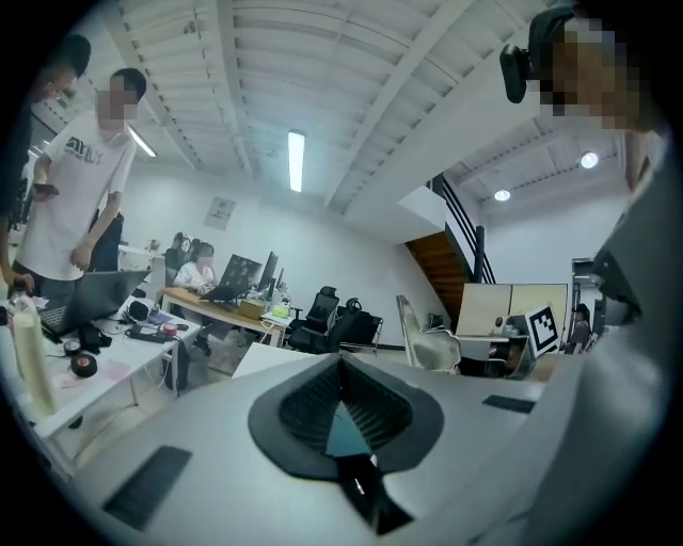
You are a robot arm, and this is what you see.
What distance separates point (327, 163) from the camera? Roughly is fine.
2.7 metres
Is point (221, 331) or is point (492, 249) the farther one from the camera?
Point (492, 249)
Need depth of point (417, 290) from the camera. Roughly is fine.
5.0 metres
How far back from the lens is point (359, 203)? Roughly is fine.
3.3 metres
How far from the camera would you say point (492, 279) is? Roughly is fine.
4.0 metres
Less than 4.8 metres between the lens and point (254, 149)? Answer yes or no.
Yes
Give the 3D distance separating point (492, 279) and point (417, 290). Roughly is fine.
2.5 metres
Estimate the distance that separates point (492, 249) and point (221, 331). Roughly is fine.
8.9 metres
